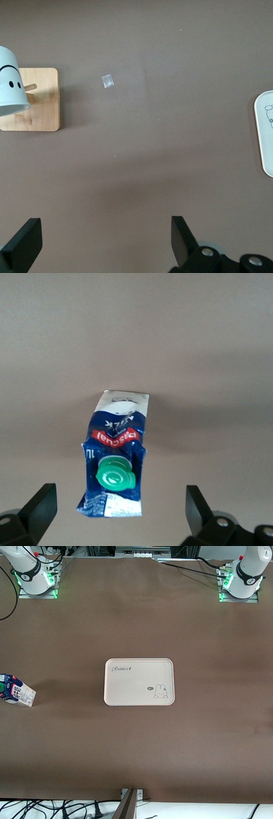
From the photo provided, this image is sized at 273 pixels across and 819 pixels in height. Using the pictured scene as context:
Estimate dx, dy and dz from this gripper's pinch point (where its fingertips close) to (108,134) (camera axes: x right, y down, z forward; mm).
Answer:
(-52, -71, 407)

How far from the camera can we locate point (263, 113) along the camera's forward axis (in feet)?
1.861

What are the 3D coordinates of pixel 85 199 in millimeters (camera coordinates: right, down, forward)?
(-138, 171, 585)

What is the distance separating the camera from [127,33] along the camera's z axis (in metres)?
0.546

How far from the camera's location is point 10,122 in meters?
0.557

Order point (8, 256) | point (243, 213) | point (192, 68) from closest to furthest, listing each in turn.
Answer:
1. point (8, 256)
2. point (192, 68)
3. point (243, 213)

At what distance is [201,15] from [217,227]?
0.542m

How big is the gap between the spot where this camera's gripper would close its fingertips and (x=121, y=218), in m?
0.457

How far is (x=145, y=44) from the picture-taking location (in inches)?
21.64

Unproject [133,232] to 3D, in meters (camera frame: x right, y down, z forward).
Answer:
(-0.011, 0.262, 0.595)

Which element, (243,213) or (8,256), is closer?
(8,256)

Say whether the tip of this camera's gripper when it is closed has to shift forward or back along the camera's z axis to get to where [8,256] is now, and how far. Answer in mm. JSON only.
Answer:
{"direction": "back", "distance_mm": 56}

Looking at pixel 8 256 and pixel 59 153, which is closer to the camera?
pixel 8 256

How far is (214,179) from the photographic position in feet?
1.913

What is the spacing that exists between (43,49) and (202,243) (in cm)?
65.8

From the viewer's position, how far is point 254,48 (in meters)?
0.554

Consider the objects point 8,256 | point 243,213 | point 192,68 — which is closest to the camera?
point 8,256

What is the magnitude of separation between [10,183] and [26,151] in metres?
0.104

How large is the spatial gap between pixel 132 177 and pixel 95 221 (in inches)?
6.29

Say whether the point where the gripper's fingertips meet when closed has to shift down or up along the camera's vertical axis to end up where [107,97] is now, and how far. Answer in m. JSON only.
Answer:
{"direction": "up", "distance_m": 0.163}

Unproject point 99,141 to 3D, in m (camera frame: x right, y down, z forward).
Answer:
(-0.098, 0.013, 0.571)

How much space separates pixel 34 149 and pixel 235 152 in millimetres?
522

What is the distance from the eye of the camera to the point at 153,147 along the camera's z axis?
0.574 m

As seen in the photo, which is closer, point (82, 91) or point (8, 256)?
point (8, 256)

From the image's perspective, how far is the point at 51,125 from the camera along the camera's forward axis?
55.9 cm

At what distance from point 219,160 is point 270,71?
248 mm

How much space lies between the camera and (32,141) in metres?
0.569
